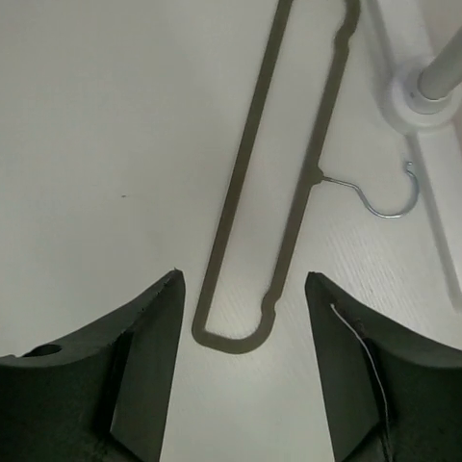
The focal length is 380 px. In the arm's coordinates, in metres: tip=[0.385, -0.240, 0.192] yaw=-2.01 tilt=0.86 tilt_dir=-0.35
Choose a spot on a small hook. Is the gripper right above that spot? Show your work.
Small hook: pixel (408, 167)
Where the gripper would land: (270, 254)
Error right in the image ≈ 0.113 m
Error up in the image ≈ 0.074 m
Image right, in the arm's axes = (cos(yaw), sin(yaw)) = (cos(-2.01), sin(-2.01)) = (-0.425, -0.905)
Image up, in the arm's axes = (-sin(yaw), cos(yaw)) = (0.905, -0.425)
Move = error right × image right + error up × image up = 0.113 × (-0.425, -0.905) + 0.074 × (0.905, -0.425) = (0.019, -0.134) m
Target = tip + move = (0.385, -0.240) + (0.019, -0.134) = (0.404, -0.374) m
Distance to move = √(0.019² + (-0.134)²) = 0.135 m
Lined up (within 0.02 m)? 0.135 ≥ 0.02, so no
